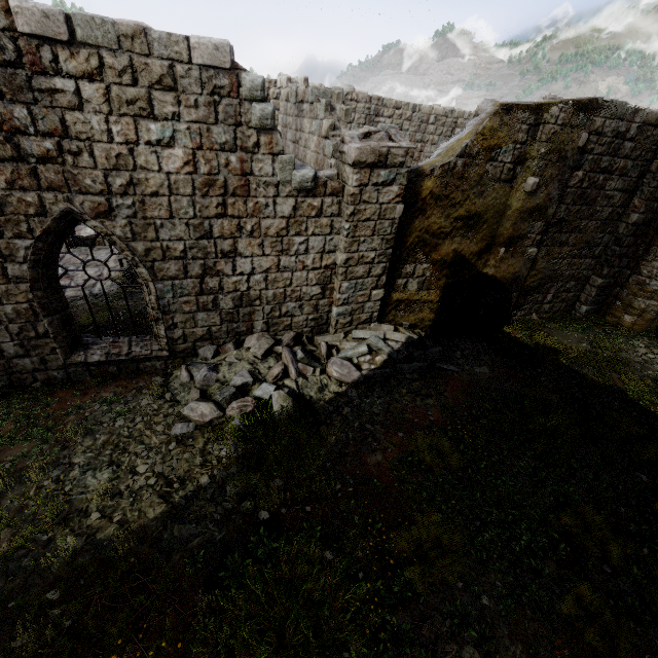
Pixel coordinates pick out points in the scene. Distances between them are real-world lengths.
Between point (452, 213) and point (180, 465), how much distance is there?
810 cm

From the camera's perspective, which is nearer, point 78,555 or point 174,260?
point 78,555

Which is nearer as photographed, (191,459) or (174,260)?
(191,459)

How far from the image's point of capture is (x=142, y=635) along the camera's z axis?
12.3ft

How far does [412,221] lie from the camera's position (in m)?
7.95

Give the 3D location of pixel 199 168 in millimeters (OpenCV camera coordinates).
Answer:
(-2372, -2957, 6047)

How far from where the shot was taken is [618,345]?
10.2 m

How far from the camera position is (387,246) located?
25.7ft

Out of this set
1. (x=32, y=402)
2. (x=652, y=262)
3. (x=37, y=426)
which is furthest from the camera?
(x=652, y=262)

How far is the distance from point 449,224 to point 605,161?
194 inches

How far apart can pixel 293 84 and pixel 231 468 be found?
13.1 m

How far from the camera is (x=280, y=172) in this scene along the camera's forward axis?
6449 millimetres

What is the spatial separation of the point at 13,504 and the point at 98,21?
7.25 metres

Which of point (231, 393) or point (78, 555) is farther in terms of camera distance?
point (231, 393)

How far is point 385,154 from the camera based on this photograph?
6.57 metres

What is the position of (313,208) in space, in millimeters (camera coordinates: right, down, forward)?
(-342, -2593, 7062)

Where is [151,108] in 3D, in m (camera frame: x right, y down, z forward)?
(-2.92, -3.63, 5.41)

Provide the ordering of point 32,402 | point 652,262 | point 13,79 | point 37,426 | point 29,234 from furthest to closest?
point 652,262 → point 32,402 → point 37,426 → point 29,234 → point 13,79

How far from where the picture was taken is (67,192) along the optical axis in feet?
18.6

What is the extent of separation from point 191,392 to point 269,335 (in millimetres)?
2297

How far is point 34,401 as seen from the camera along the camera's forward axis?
6.87m

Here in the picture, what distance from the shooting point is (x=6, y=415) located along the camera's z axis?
6.44 m

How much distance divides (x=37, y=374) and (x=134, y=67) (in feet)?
20.9
